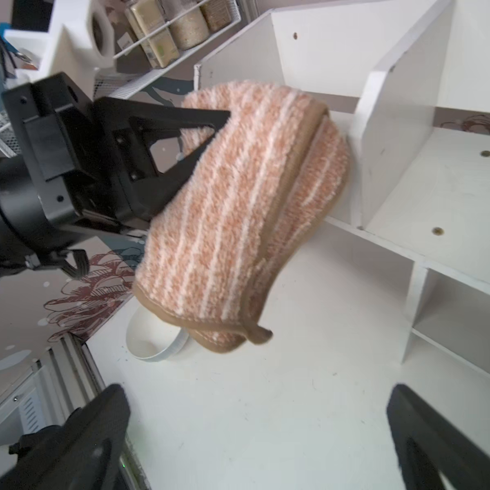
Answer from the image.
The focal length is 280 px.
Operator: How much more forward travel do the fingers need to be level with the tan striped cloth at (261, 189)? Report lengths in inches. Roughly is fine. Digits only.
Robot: 4
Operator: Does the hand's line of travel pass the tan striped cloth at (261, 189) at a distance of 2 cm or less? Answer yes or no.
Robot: No
